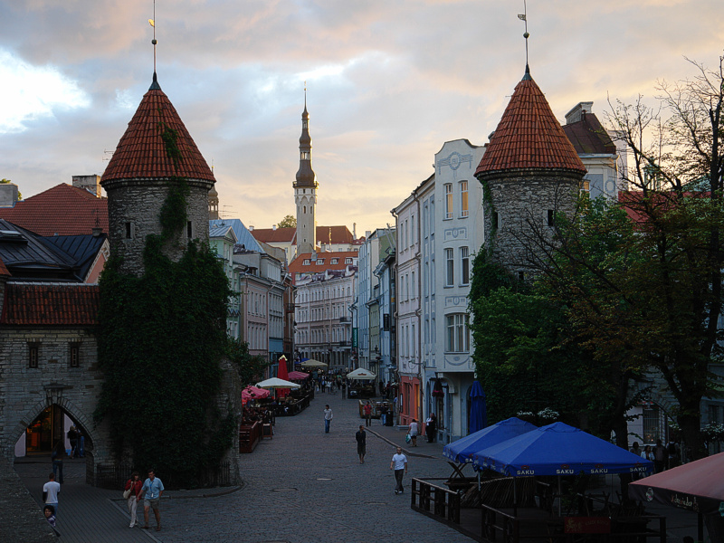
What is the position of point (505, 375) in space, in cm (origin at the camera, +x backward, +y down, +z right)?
(-3266, 354, 490)

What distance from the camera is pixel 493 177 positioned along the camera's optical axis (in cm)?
3531

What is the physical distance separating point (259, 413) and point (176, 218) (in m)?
24.8

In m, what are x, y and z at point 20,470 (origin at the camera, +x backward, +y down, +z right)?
(-35.25, 7.33, -12.61)

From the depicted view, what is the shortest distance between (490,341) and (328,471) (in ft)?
26.1

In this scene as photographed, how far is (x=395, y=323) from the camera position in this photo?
213 ft

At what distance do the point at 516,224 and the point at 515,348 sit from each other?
753 cm

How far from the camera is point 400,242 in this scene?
5872cm

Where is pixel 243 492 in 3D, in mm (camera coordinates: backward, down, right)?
(-29406, 6813, -3637)

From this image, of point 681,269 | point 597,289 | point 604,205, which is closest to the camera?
point 681,269

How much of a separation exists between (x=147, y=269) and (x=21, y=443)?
47.8 feet

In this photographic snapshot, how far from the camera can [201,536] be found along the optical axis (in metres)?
21.7

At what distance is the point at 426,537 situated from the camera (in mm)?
21281

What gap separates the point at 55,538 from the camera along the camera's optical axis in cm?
1647

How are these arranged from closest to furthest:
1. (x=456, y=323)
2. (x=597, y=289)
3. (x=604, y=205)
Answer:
1. (x=597, y=289)
2. (x=604, y=205)
3. (x=456, y=323)

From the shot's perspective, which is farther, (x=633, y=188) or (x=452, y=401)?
(x=452, y=401)

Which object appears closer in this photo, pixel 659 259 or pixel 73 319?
pixel 659 259

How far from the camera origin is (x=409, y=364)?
5612 cm

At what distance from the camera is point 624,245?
2042 centimetres

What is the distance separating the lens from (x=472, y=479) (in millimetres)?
27047

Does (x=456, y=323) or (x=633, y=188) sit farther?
(x=456, y=323)

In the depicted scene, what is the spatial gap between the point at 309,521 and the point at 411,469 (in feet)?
38.0

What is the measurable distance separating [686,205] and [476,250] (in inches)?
940
